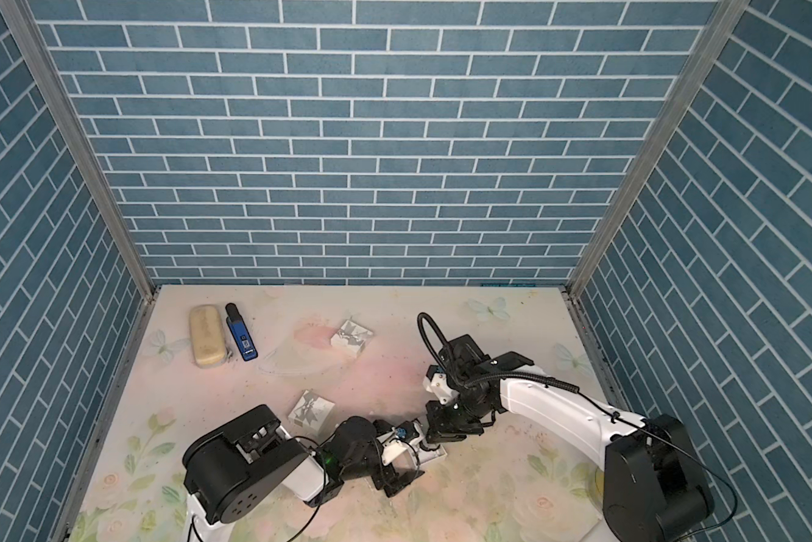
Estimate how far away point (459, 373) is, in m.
0.718
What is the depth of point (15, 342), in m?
0.768
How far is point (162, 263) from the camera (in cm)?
121.4
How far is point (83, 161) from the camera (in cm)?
95.2
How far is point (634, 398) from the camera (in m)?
1.032
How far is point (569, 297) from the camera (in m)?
1.269
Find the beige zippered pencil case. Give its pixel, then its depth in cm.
(208, 349), 105.1 cm
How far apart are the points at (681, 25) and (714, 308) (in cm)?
50.7
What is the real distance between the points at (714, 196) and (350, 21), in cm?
72.2
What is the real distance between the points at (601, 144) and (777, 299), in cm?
45.6
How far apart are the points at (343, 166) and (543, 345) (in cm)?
65.1
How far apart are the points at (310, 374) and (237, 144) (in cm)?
53.0
